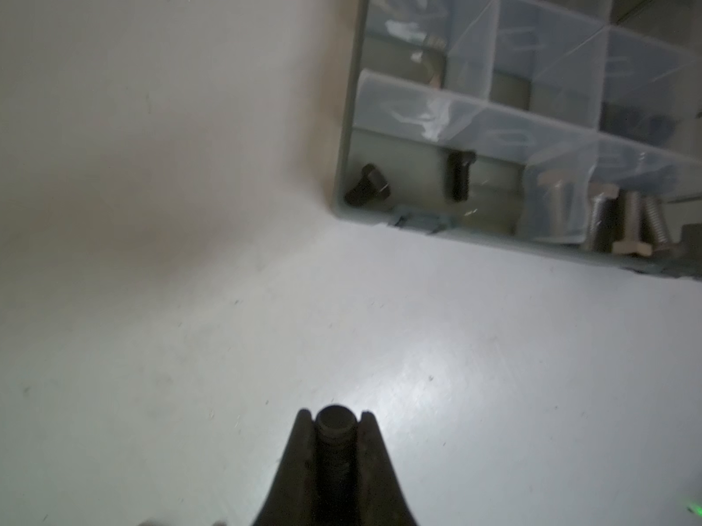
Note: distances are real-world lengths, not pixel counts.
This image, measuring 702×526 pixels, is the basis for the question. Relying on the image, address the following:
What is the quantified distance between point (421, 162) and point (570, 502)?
0.289 meters

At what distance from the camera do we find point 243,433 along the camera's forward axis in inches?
7.68

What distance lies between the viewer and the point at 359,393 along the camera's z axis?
0.213 meters

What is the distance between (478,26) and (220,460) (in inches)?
12.03

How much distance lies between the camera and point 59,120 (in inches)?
6.75

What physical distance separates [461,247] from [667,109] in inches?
7.72

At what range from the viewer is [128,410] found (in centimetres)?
18.0

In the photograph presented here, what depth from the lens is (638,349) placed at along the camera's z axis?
0.268 metres

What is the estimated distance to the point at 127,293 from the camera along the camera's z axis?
0.589 feet

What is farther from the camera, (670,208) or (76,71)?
(670,208)

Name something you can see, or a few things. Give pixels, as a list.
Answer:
- smoky plastic box (487,237)

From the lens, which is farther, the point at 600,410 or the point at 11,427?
the point at 600,410

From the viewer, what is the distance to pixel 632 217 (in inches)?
9.24

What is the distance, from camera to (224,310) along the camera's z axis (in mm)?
192

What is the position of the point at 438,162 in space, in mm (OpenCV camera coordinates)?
(64, -70, 222)

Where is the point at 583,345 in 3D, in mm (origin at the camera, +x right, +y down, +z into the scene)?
(195, 65, 256)

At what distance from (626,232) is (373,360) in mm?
215
